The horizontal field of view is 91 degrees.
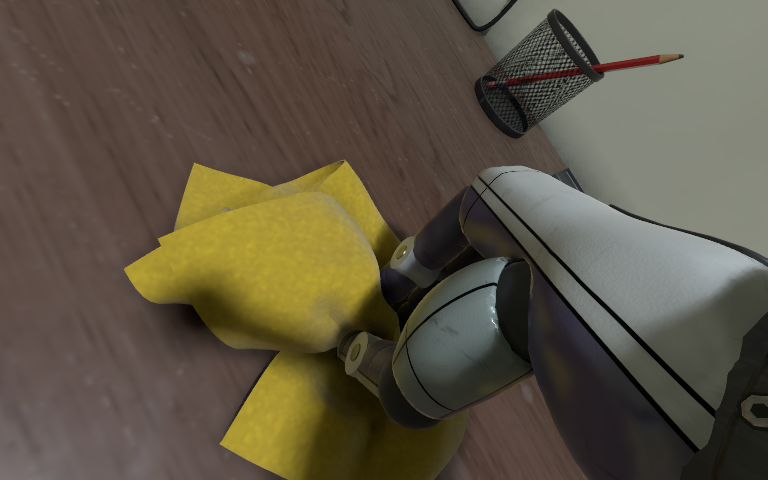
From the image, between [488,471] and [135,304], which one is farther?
[488,471]

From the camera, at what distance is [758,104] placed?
373mm

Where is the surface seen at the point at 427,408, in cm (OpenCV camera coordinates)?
(1.1, 4.4, 9.7)

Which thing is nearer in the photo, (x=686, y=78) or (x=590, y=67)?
(x=590, y=67)

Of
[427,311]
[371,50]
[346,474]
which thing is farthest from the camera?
[371,50]

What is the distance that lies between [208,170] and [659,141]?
479 millimetres

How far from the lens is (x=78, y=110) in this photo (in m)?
0.153

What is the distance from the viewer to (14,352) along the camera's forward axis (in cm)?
11.3

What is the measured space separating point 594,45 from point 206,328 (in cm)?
50.9

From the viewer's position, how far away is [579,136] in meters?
0.481

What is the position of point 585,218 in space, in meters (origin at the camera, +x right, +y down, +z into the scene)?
(0.042, -0.004, 0.078)

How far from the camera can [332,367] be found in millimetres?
168

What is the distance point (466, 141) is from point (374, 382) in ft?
0.916

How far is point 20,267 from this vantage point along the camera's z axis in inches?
4.79

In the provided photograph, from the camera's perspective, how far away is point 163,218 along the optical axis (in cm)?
15.5

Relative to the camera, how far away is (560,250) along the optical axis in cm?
7.3

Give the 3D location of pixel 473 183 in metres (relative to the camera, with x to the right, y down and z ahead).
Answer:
(0.030, -0.019, 0.125)

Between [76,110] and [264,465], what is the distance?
0.158 metres

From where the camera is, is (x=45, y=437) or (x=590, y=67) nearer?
(x=45, y=437)

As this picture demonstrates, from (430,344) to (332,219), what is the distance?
0.082m

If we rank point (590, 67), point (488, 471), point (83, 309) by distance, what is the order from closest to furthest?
point (83, 309) < point (488, 471) < point (590, 67)

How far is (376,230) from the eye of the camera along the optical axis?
0.202 m

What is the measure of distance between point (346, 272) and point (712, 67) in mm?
467
